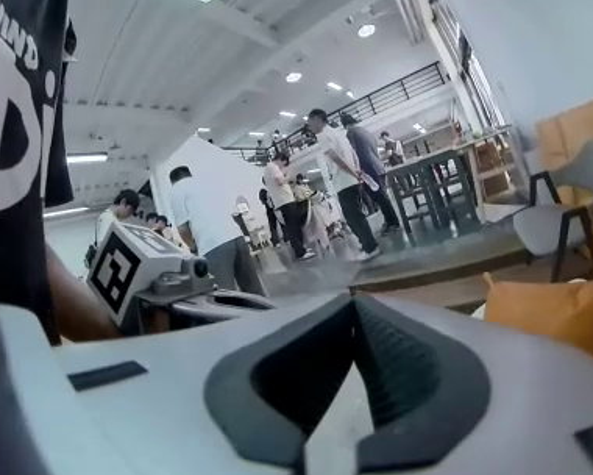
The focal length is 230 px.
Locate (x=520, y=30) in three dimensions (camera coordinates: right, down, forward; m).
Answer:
(1.411, -1.289, 0.690)

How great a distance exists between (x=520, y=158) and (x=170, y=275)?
2274 mm

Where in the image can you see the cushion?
(564, 314)

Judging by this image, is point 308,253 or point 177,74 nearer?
point 177,74

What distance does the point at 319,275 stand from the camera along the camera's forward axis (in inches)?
107.28

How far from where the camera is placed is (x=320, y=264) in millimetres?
2871

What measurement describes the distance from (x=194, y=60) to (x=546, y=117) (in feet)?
11.19

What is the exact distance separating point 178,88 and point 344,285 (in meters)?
3.12

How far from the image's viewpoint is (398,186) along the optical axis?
7.716 feet

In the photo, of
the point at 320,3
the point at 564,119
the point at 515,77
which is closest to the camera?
the point at 564,119

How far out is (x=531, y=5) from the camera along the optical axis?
0.46 m

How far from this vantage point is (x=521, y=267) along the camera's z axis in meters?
1.17

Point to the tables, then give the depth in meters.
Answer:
(431,166), 2.073 meters

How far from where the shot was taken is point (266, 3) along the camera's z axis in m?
1.56

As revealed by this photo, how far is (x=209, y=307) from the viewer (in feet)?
0.66

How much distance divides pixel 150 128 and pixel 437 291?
172.04 inches

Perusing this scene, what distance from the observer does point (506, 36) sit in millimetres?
898

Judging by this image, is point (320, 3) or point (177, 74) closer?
point (320, 3)

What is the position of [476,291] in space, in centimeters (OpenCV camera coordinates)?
(114.1, 41.4, 128.1)
